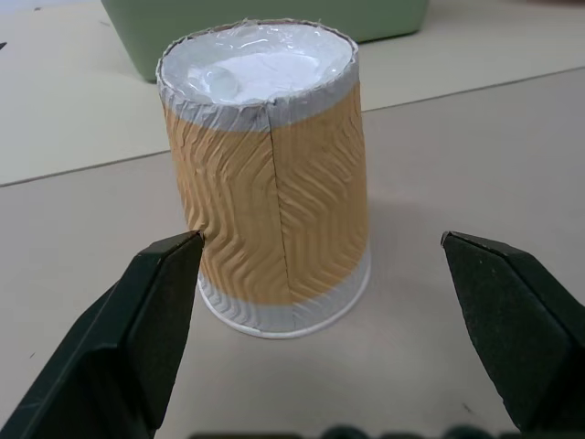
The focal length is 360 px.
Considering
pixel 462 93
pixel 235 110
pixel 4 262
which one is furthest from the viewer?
pixel 462 93

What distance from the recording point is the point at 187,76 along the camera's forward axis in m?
0.099

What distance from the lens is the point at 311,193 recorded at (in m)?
0.100

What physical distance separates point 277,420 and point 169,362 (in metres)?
0.049

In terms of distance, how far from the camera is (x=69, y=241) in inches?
6.55

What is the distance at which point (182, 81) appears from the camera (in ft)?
0.316

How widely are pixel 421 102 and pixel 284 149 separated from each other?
0.177 meters

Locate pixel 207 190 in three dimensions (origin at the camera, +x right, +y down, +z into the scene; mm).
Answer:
(-24, -9, 100)

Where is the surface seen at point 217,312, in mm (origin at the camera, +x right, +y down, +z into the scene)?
(-28, 34, 132)

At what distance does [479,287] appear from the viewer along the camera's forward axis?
0.083 m

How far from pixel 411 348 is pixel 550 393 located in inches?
2.29

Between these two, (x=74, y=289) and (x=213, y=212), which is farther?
(x=74, y=289)

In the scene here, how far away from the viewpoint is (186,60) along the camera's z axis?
10.4 centimetres

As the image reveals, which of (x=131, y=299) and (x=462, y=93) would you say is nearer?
(x=131, y=299)

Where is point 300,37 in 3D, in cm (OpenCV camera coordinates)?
(0.2, -5.7, 10.9)

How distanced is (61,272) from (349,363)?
12.7cm

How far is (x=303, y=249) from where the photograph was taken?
10.9 cm

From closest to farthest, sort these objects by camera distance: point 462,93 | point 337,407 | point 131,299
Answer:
point 131,299, point 337,407, point 462,93

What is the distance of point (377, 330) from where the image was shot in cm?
12.4

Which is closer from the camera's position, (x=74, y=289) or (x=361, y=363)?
(x=361, y=363)

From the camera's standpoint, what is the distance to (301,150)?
3.64 inches

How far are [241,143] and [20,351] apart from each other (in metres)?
0.117

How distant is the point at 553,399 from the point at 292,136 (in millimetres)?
75
